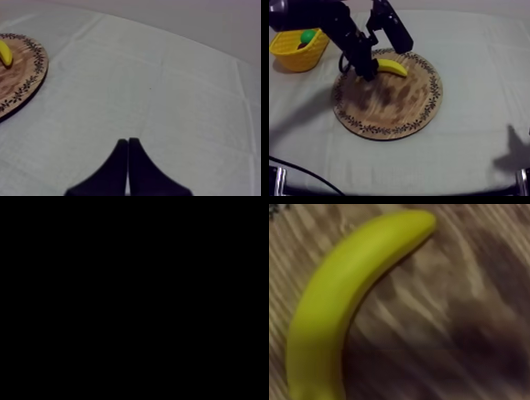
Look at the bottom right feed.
Prompt: Depth of the banana @ (336, 309) from the viewer?
A. 12 cm
B. 22 cm
Response: B

Prompt: Camera-to-wooden board @ (510, 282) range?
A. 22 cm
B. 80 cm
C. 52 cm
D. 34 cm
Response: A

Prompt: The spot at (396, 360) — depth?
A. 8 cm
B. 13 cm
C. 23 cm
Response: C

Prompt: What's the distance to the spot at (355, 352) from the camera position?
A. 181 cm
B. 91 cm
C. 23 cm
D. 46 cm
Response: C

Prompt: please estimate depth for the spot at (284, 310)
A. 12 cm
B. 3 cm
C. 6 cm
D. 24 cm
Response: D

Prompt: In this picture, how far from the camera is the spot at (446, 273)?
A. 7 cm
B. 13 cm
C. 23 cm
Response: C

